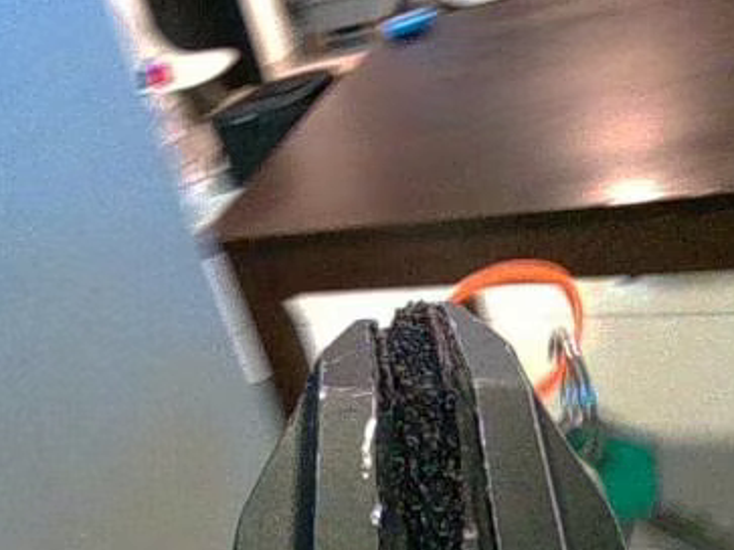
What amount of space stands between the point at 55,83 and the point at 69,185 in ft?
0.12

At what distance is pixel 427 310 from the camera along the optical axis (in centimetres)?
10.2

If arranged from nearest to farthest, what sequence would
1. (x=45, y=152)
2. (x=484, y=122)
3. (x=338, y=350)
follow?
1. (x=338, y=350)
2. (x=45, y=152)
3. (x=484, y=122)

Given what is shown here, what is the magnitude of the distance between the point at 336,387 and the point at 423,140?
719mm

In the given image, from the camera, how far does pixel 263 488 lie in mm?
78

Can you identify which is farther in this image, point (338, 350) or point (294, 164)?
point (294, 164)

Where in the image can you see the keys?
(575, 387)

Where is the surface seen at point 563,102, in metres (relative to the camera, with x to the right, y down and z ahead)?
(0.185, -0.165, 0.789)

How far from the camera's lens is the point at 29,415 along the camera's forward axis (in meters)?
0.28

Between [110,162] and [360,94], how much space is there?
670mm

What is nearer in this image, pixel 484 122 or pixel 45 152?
pixel 45 152

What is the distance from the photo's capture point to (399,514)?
0.241 feet

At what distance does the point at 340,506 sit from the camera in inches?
2.89

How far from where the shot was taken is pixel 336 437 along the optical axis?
0.263 ft

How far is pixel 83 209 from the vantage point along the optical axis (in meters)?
0.30

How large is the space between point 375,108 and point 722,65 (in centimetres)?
34.4

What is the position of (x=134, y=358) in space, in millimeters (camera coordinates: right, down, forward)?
(-93, 33, 324)

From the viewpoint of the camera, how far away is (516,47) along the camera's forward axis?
958 mm
